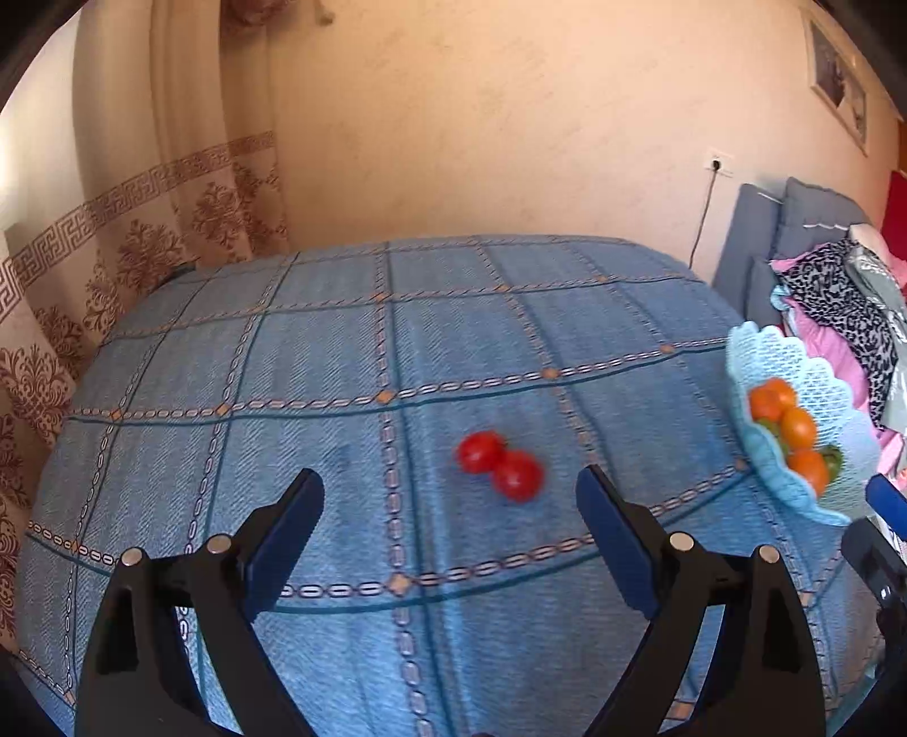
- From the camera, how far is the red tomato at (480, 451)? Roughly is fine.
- Around 8 inches.
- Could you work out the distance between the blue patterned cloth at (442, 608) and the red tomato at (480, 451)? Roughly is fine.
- Estimated: 4 inches.
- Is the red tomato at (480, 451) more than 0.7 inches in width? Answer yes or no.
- yes
